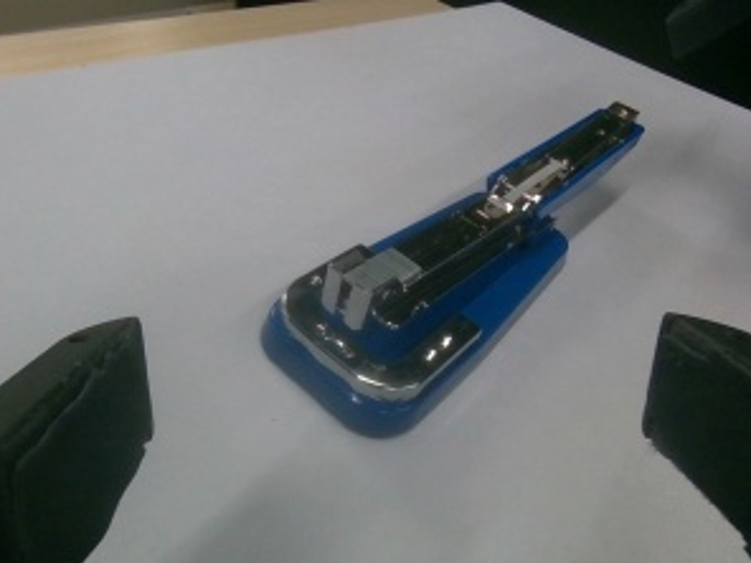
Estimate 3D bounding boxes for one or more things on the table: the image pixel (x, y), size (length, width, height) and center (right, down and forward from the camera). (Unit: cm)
- blue stapler: [379, 333], [20.7, 5.3, 3.8], [5.4, -1.8, 21.5] cm

